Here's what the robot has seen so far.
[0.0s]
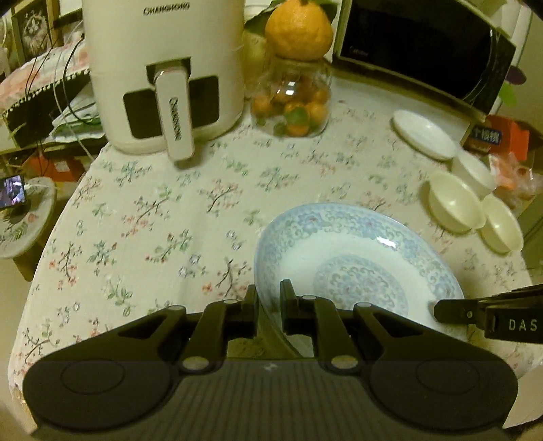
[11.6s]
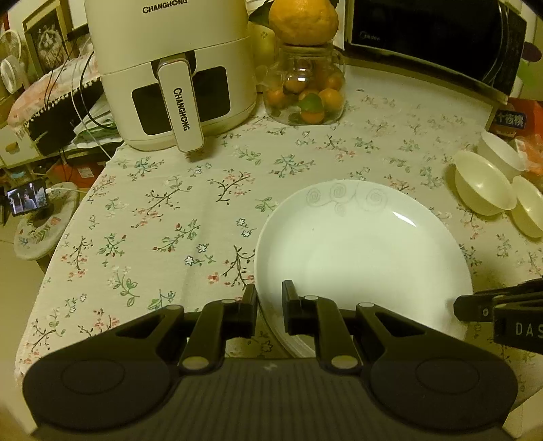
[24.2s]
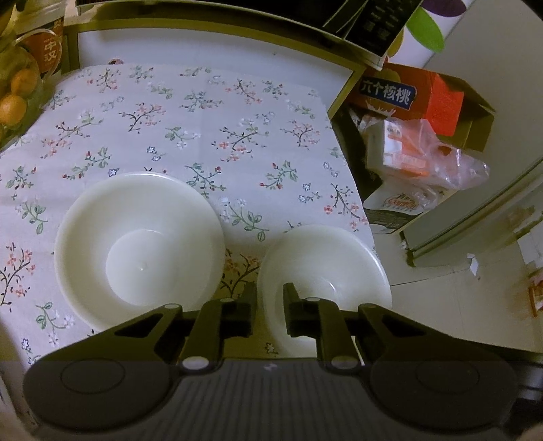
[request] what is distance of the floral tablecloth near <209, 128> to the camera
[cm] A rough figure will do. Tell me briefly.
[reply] 27 centimeters, roughly.
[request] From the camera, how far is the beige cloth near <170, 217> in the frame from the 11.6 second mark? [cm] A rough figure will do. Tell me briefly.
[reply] Roughly 27 centimeters from the viewpoint.
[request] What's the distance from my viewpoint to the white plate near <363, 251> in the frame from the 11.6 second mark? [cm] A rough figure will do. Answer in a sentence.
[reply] I'd say 21 centimeters.
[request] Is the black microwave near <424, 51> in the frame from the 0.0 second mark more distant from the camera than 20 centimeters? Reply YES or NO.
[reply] YES
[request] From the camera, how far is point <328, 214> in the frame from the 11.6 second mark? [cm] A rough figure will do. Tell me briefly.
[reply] 22 centimeters, roughly.
